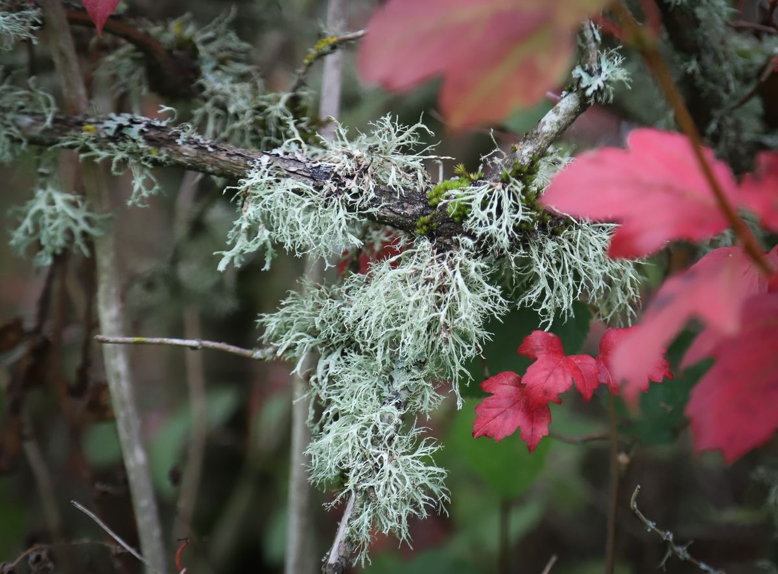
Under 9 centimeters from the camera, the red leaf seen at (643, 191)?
no
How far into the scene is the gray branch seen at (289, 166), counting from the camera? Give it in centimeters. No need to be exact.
about 26 centimeters
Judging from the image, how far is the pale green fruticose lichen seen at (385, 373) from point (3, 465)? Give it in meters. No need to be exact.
about 0.24 meters
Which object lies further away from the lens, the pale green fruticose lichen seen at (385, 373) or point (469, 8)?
the pale green fruticose lichen seen at (385, 373)
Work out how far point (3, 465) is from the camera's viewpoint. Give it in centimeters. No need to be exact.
about 38 centimeters
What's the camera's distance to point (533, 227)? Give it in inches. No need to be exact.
about 10 inches
